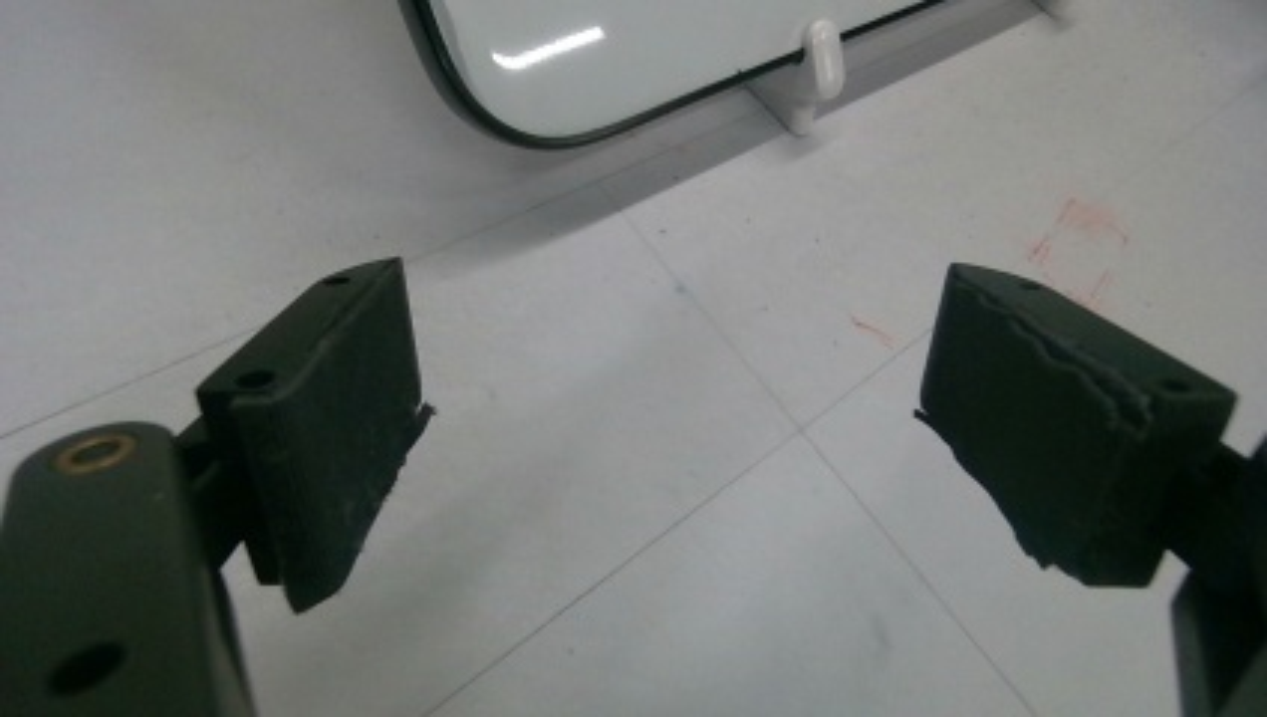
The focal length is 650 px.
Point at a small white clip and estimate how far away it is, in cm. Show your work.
Pixel: (802, 85)
Edge pixels: (774, 114), (842, 46)
Apparent size = √((842 − 774)² + (114 − 46)²) = 96 px
Physical size ≈ 2.9 cm
Depth = focal length × physical size ÷ apparent size = 650 × 2.9 ÷ 96 = 19.6 cm
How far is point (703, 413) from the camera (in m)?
0.165
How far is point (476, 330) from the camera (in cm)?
16.3
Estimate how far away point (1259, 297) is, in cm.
23.2
